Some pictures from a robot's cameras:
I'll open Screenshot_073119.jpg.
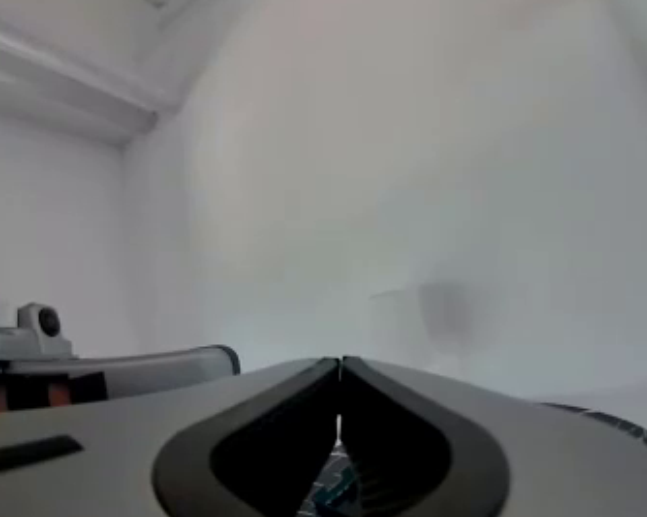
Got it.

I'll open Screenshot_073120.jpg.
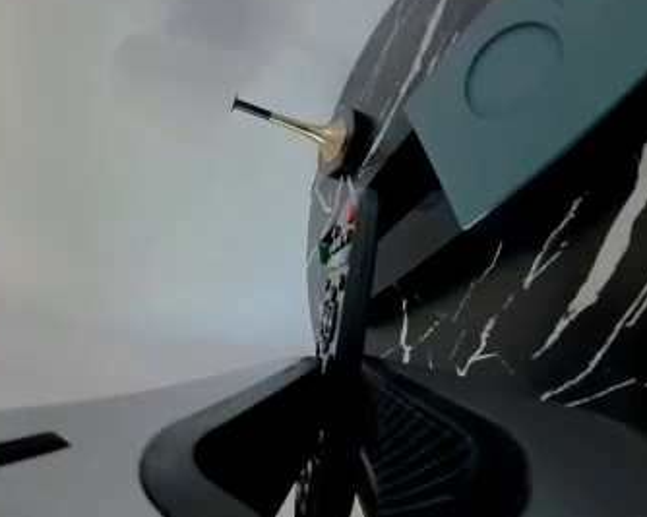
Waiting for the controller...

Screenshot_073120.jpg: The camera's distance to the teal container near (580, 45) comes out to 11cm.
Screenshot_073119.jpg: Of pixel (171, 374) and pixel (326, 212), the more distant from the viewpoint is pixel (326, 212).
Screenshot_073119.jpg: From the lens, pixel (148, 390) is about 12cm away.
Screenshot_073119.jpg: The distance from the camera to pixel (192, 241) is 120cm.
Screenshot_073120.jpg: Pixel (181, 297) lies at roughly 83cm from the camera.
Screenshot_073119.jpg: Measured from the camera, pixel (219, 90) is 112cm away.
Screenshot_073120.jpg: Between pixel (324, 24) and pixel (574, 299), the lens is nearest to pixel (574, 299).
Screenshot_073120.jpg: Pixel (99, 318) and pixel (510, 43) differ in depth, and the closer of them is pixel (510, 43).
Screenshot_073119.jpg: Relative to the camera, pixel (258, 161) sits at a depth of 104cm.
